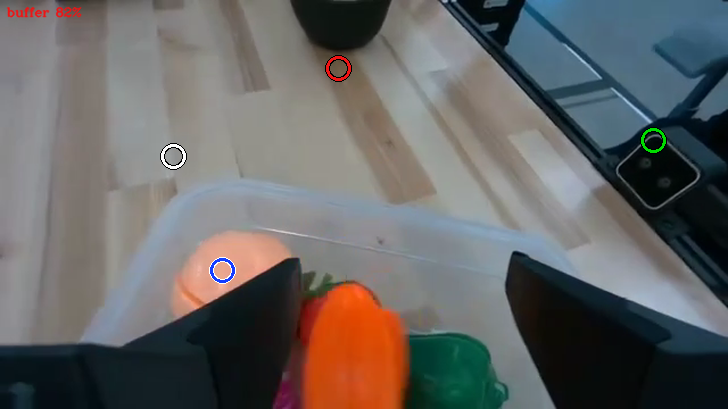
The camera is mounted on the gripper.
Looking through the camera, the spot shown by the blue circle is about 141 millimeters away.
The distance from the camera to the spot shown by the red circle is 354 millimeters.
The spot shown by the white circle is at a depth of 274 millimeters.
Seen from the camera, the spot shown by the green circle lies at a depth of 257 millimeters.
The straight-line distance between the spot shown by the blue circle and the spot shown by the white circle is 172 millimeters.
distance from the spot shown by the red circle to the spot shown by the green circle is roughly 264 millimeters
